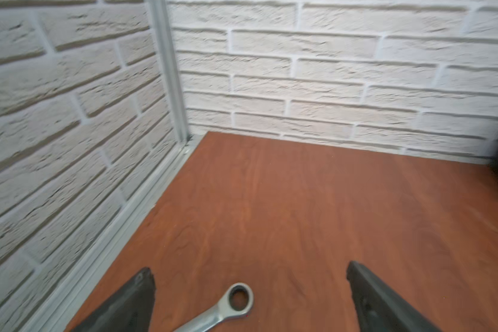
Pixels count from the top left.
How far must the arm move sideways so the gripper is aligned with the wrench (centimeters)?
Left: 4.1 cm.
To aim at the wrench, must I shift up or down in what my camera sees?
Down.
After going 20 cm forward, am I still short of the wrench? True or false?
False.
